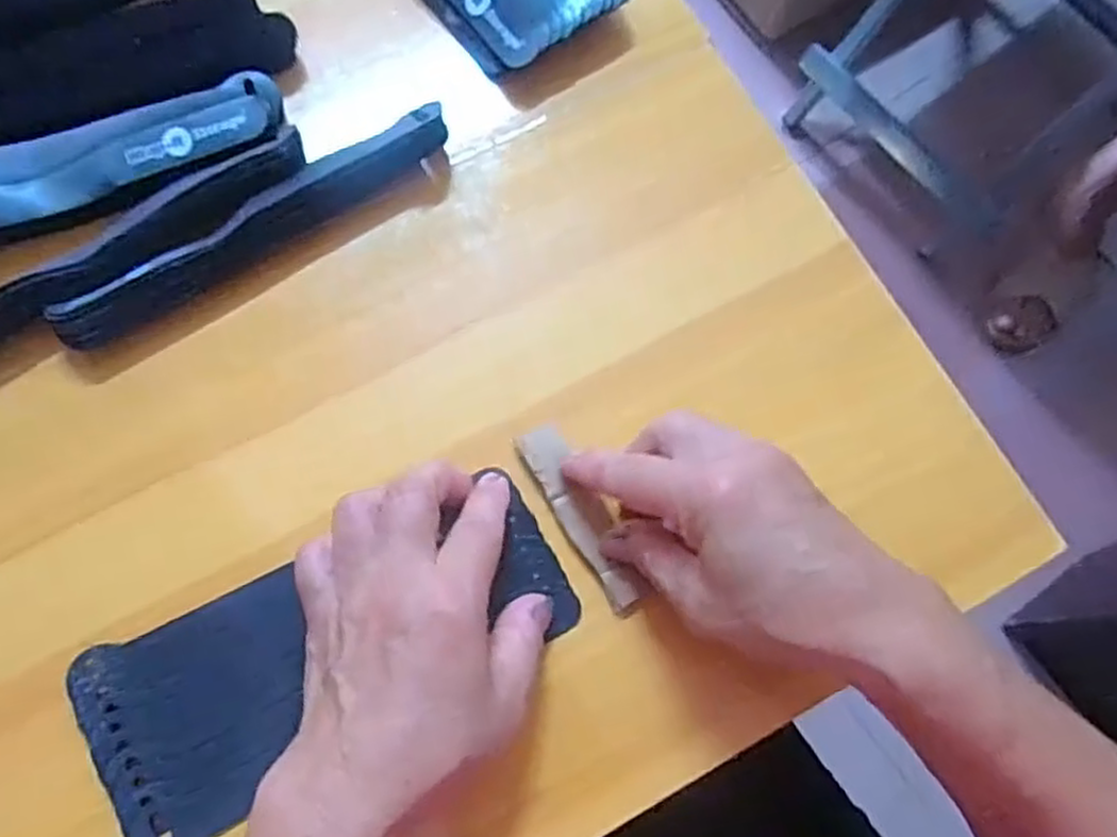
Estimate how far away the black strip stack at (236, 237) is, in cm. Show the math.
Edges: (60, 342), (444, 123)
True size ≈ 20.8 cm
Size in the image = √((444 − 60)² + (342 − 123)²) = 442 px
Focal length ≈ 790 px
Distance from the camera = focal length × true size ÷ size in the image = 790 × 20.8 ÷ 442 = 37.2 cm
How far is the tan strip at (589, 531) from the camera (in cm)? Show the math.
Edges: (529, 431), (639, 605)
True size ≈ 9.0 cm
Size in the image = √((639 − 529)² + (605 − 431)²) = 206 px
Distance from the camera = focal length × true size ÷ size in the image = 790 × 9.0 ÷ 206 = 34.5 cm
